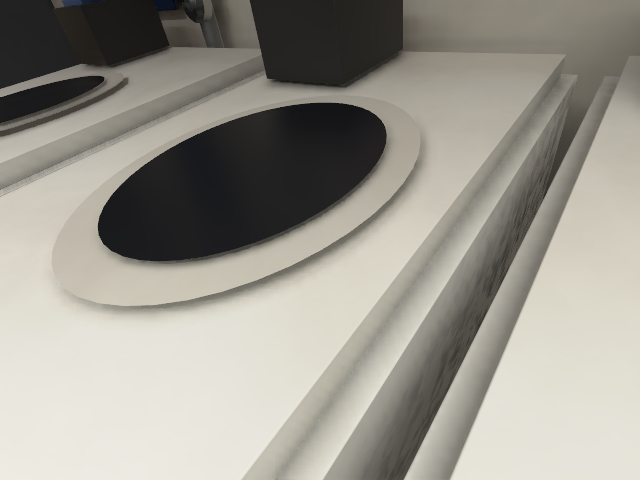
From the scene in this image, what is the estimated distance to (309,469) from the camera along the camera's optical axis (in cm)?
28.7

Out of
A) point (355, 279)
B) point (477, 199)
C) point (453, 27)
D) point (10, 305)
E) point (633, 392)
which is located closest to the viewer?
point (633, 392)

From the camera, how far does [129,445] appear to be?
0.890 feet

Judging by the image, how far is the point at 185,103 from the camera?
1.07 metres

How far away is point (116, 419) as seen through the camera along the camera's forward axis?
0.29m

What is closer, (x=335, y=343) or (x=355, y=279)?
(x=335, y=343)

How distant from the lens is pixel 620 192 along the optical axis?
415 millimetres

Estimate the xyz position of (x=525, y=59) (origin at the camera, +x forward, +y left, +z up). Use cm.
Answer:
(81.3, -45.5, 40.0)

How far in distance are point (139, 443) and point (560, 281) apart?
0.37m

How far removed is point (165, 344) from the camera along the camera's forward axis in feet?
1.11

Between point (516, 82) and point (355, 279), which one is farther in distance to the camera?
point (516, 82)

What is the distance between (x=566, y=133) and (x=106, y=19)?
63.56 inches

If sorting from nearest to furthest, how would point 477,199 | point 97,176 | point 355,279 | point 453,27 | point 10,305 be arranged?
point 355,279 < point 10,305 < point 477,199 < point 97,176 < point 453,27

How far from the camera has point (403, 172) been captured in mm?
487

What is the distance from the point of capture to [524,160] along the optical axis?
0.59 metres

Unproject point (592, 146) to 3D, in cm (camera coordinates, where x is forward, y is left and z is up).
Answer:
(49.8, -36.9, 12.7)

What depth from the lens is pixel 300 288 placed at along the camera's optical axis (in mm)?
370

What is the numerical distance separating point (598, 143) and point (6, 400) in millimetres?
728

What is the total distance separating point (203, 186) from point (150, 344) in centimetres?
24.9

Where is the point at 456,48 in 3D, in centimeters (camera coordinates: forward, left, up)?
(108.4, -40.3, 56.5)

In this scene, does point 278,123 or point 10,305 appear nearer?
point 10,305

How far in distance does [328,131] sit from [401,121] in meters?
0.12

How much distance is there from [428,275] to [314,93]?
1.886 ft
